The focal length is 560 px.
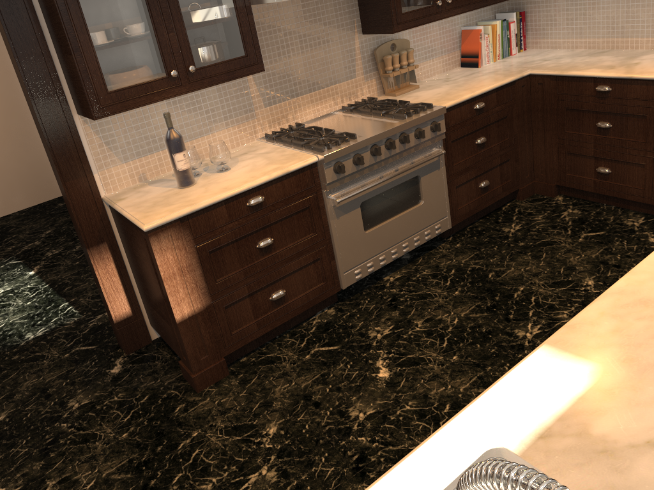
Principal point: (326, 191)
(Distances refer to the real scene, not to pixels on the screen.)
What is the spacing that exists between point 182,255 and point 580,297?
78.9 inches

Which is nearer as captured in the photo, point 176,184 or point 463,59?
point 176,184

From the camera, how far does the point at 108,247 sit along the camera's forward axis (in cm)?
296

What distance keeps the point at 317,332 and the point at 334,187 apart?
79cm

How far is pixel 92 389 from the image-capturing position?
2.91 meters

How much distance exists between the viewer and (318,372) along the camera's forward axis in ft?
8.94

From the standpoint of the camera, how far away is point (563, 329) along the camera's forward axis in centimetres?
133

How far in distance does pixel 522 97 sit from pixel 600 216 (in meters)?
0.93

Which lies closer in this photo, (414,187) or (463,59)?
(414,187)

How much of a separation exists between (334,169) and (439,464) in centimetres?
197

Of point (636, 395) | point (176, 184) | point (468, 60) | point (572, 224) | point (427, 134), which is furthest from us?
point (468, 60)

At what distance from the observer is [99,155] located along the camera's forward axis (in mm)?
2842

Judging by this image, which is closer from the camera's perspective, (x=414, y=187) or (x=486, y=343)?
(x=486, y=343)

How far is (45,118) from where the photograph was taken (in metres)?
2.66

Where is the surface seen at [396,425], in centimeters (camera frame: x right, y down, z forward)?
(29, 97, 233)

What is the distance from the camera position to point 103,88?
2503mm

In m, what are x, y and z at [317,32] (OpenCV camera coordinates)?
(-0.06, -0.98, 3.46)

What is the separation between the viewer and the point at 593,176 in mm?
3737

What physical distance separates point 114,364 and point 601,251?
2.82 m

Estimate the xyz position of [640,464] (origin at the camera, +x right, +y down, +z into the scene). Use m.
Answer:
(0.54, 0.47, 0.98)

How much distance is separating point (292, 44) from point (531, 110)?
173 cm

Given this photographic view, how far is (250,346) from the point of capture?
9.72 ft

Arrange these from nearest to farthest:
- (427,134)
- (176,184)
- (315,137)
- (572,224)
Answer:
(176,184), (315,137), (427,134), (572,224)
